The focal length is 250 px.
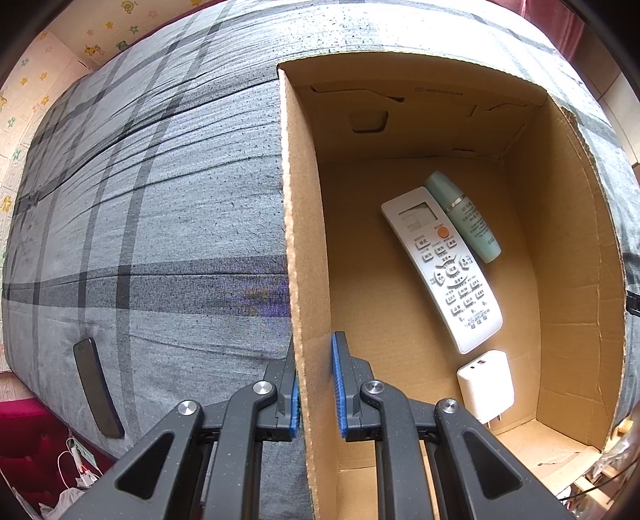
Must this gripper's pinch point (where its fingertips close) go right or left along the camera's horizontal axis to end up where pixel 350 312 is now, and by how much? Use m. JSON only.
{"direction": "right", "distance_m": 0.027}

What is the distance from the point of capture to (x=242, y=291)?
213 mm

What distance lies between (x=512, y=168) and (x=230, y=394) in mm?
363

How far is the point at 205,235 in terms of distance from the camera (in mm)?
229

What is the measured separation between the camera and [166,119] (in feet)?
0.92

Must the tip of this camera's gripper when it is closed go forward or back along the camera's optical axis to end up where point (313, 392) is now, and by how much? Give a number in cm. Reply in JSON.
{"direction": "back", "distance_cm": 4.3}

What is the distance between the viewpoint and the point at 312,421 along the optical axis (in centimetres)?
7.9

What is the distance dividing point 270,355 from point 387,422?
0.495 feet

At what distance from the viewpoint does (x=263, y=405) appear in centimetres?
7.4

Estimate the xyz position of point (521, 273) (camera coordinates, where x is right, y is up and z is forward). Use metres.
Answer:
(0.197, 0.003, 0.175)

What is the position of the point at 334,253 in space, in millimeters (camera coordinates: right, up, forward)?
(15, 19, 199)

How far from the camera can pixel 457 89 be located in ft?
0.39

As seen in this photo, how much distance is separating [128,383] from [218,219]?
23.2 centimetres

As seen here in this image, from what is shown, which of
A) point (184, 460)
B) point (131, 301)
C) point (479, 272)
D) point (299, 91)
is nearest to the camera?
point (184, 460)

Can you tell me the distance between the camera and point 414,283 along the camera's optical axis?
18.8cm

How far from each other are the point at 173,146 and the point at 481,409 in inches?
17.72

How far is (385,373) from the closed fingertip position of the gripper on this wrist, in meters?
0.09

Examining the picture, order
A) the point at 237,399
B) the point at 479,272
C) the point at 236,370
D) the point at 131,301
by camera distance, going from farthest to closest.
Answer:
1. the point at 131,301
2. the point at 236,370
3. the point at 479,272
4. the point at 237,399

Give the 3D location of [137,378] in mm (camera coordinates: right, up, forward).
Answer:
(-210, -120, 216)

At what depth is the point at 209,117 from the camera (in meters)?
0.26

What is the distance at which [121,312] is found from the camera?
0.759ft

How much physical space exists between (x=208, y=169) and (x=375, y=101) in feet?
0.64

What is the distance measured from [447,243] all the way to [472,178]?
9.2cm

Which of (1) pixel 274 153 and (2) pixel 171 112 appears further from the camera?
(2) pixel 171 112

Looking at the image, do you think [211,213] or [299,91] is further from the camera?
[211,213]

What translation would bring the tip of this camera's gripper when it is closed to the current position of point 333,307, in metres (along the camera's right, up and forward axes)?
(0.014, 0.010, 0.062)

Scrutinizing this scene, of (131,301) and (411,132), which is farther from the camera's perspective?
(131,301)
